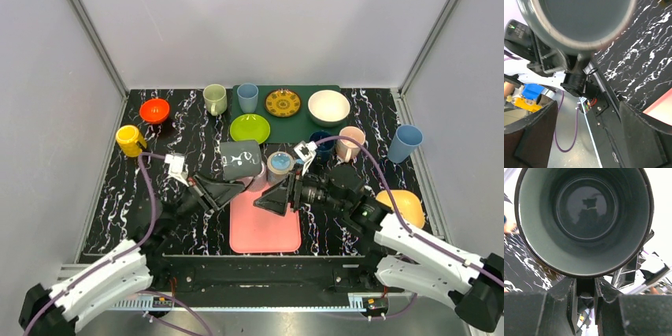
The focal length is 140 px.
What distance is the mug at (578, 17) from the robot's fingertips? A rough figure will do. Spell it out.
nine centimetres
